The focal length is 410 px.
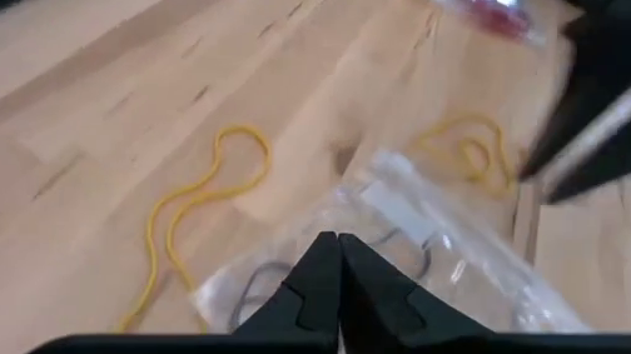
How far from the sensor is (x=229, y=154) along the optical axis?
23.1cm

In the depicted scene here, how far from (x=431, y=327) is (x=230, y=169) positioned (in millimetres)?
180

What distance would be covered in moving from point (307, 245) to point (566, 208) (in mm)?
204

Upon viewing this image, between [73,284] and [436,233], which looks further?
[436,233]

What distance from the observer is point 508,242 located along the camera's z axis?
0.260 metres

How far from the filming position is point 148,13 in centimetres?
27.8

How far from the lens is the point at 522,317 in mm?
231

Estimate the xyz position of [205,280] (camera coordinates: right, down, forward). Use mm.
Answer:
(-51, 48, 186)

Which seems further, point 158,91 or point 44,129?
point 158,91

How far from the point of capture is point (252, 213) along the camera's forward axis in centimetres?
21.4

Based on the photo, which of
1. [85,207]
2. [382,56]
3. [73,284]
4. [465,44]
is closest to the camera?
[73,284]

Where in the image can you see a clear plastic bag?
(447, 269)

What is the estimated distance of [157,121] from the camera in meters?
0.228

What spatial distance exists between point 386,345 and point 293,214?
162mm

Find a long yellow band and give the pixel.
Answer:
(209, 195)

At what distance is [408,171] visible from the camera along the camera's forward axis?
26.8cm

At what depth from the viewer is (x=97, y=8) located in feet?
0.872

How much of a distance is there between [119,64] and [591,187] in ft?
0.864

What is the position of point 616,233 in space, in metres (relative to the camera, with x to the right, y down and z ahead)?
(0.218, 0.041, 0.298)
